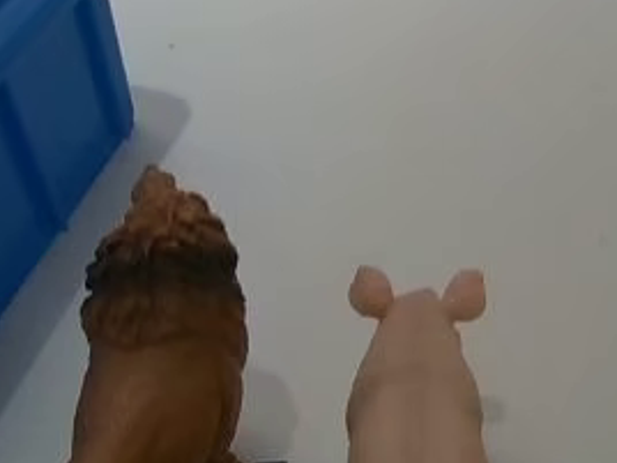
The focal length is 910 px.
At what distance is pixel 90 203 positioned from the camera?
302 mm

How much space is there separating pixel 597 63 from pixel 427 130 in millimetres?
78

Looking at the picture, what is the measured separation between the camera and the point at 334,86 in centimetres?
34.2

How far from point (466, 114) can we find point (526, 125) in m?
0.02

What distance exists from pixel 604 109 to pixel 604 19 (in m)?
0.06

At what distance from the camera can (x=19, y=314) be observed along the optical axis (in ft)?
0.89

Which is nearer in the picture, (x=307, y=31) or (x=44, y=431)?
(x=44, y=431)

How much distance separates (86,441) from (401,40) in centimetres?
23.0

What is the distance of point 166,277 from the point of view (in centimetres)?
19.3

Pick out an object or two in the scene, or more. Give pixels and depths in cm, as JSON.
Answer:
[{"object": "reddish-brown maned lion figurine", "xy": [150, 385], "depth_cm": 18.5}]

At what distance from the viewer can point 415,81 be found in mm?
340

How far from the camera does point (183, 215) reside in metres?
0.20

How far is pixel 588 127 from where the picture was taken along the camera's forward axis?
31.3 centimetres

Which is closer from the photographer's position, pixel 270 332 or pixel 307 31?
pixel 270 332

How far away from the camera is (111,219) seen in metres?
0.30

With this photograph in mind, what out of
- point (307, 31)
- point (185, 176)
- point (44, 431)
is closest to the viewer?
point (44, 431)

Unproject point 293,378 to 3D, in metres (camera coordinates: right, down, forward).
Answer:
(-0.003, 0.040, 0.247)

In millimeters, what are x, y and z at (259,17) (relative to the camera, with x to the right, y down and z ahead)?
(-19, -87, 380)
